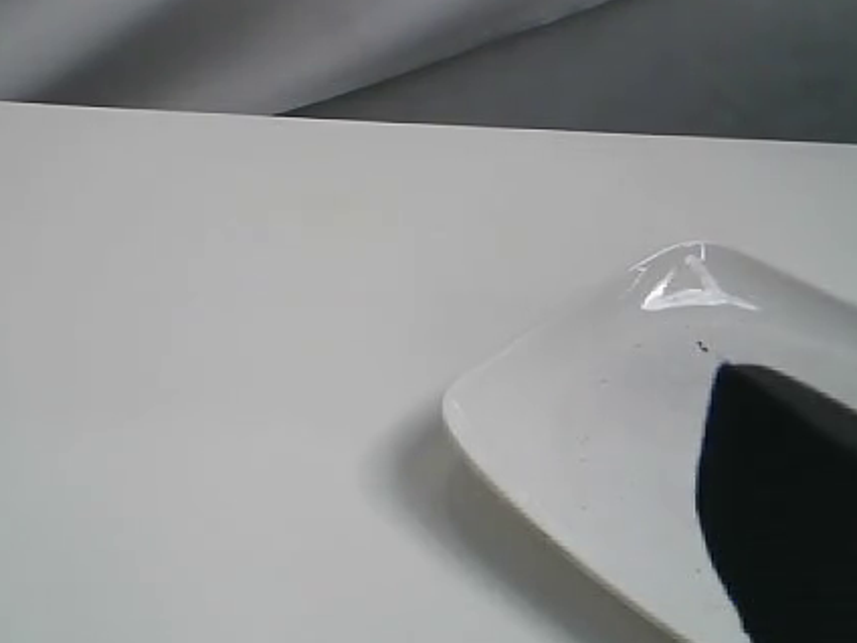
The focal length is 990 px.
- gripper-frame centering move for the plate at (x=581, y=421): right: 0.11m and down: 0.15m
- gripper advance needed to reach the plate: 0.25m
